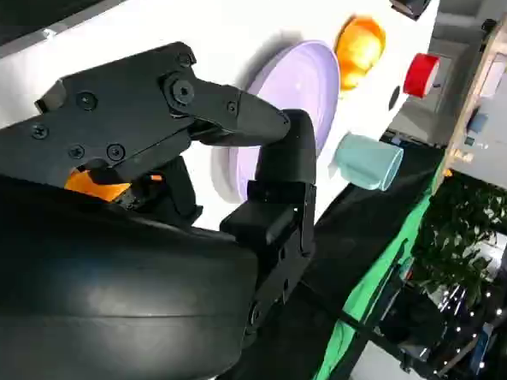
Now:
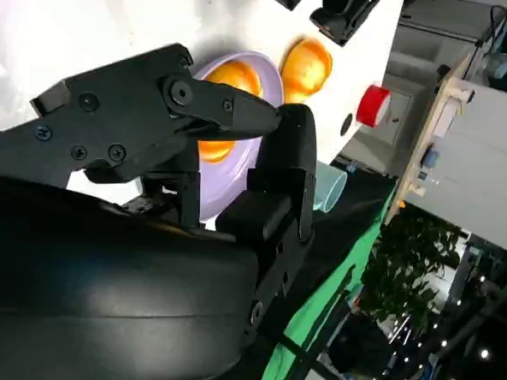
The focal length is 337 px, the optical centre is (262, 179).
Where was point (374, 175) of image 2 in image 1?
[422, 146]
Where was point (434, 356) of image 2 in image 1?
[489, 325]
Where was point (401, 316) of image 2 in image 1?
[451, 286]
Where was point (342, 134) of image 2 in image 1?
[390, 109]
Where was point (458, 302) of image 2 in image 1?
out of view
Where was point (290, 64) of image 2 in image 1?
[344, 45]
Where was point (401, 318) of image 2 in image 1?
[451, 288]
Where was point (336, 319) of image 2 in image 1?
[389, 293]
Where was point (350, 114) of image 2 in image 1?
[398, 86]
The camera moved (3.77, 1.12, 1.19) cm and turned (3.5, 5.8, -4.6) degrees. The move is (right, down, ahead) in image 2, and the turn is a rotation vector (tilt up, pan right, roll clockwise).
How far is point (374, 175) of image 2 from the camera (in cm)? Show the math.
Same point in image 1: (422, 146)
Lens distortion: small
Corrected for the turn = (422, 146) rotated by (-3.5, -5.8, 4.6) degrees = (383, 179)
Disparity in x = 383 − 374 = 9 px, too small to triangulate
Estimated depth ≈ 124.1 cm
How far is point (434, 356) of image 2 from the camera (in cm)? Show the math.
Same point in image 1: (489, 325)
Lens distortion: small
Corrected for the turn = (489, 325) rotated by (-3.5, -5.8, 4.6) degrees = (436, 357)
Disparity in x = 436 − 434 = 2 px, too small to triangulate
Estimated depth ≈ 465.4 cm
